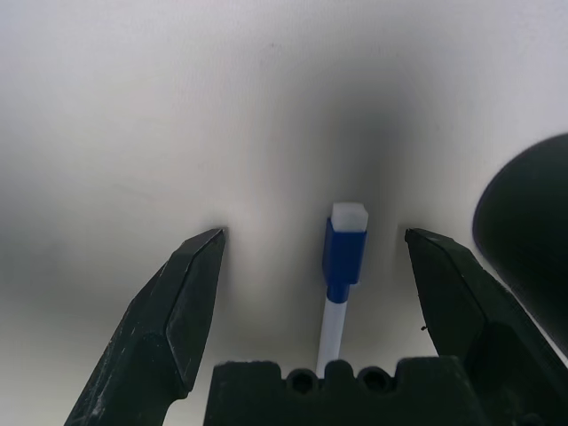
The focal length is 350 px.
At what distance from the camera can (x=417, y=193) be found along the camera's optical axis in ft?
0.424

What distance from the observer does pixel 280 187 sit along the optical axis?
0.409 feet

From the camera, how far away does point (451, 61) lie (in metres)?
0.107

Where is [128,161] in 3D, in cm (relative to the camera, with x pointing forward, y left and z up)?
(11.6, 5.0, 1.6)

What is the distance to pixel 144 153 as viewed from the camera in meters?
0.115

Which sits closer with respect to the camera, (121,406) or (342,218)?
(121,406)

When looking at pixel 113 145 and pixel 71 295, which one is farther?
pixel 71 295

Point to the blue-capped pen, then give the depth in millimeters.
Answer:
(342, 266), 132 millimeters

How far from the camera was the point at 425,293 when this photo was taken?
0.357 ft

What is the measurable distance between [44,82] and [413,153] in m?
0.118

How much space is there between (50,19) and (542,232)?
0.152m

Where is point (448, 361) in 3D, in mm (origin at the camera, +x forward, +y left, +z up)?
(63, -31, -27)

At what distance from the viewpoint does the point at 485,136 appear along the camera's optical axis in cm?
12.0

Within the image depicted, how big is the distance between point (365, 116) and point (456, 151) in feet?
0.119

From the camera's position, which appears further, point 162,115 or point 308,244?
point 308,244

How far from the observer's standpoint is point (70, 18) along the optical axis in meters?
0.095

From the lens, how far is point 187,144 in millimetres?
115

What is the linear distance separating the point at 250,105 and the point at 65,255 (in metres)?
0.091
